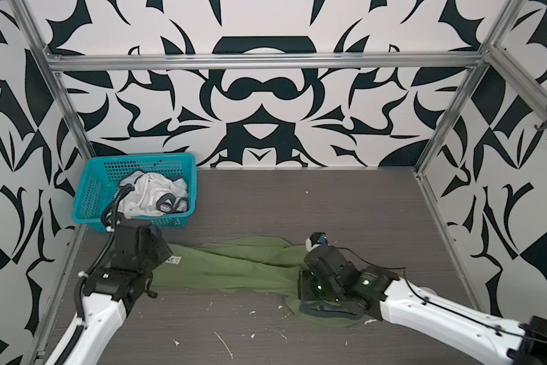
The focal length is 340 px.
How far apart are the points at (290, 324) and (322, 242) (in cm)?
26.7
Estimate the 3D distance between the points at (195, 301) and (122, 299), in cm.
41.1
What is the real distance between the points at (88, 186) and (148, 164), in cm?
25.3
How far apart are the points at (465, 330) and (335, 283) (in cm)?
20.6
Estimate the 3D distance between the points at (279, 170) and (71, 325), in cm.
91.7
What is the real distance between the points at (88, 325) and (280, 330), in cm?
51.2
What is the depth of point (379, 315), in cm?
57.2
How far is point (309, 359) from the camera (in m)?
0.824
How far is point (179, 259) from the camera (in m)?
0.886
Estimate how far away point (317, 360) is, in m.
0.827
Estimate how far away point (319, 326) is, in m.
0.874
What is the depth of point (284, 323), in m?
0.888
